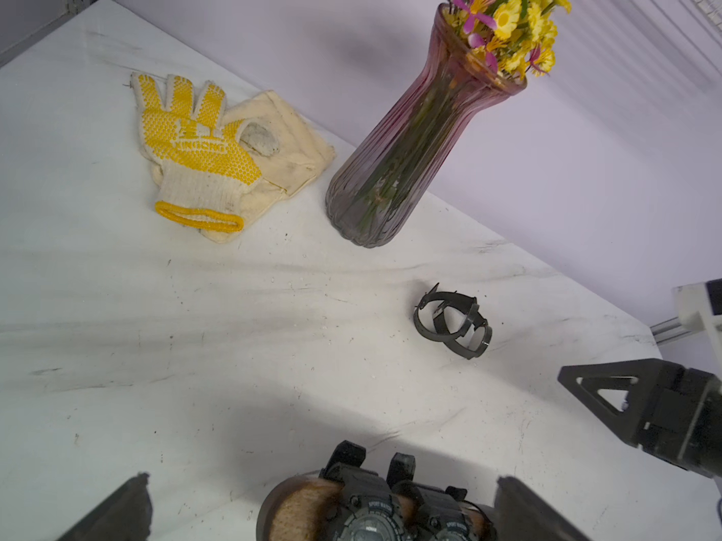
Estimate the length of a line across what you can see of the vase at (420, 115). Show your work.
True size ≈ 20.4 cm
Edge pixels: (330, 219), (474, 55)
Apparent size = sqrt((474 - 330)^2 + (219 - 55)^2) = 218 px
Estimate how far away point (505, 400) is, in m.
0.429
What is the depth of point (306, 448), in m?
0.289
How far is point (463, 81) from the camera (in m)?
0.280
